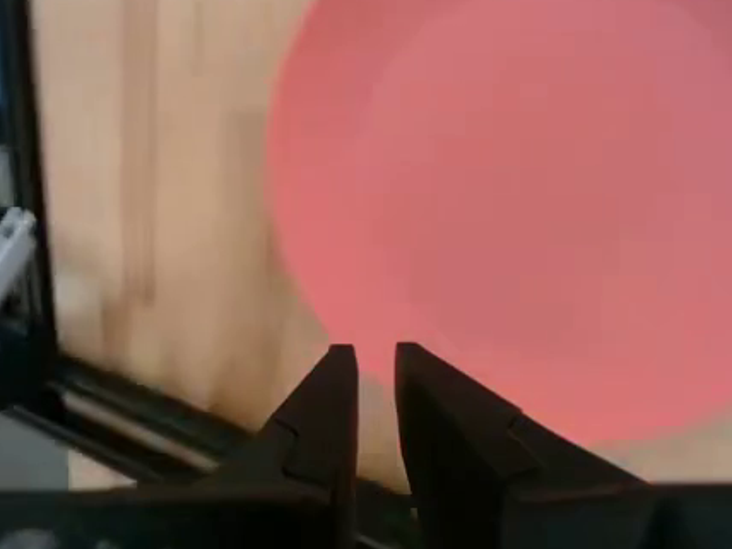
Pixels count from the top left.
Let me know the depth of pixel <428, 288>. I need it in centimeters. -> 31.0 cm or so.
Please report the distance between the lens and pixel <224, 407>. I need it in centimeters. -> Approximately 39.1 cm.
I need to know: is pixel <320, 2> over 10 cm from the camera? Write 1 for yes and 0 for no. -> 1
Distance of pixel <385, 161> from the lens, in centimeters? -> Around 29.4 cm.
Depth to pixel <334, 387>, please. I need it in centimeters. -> 8.5 cm, roughly.
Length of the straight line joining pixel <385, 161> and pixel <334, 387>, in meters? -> Looks like 0.223 m.
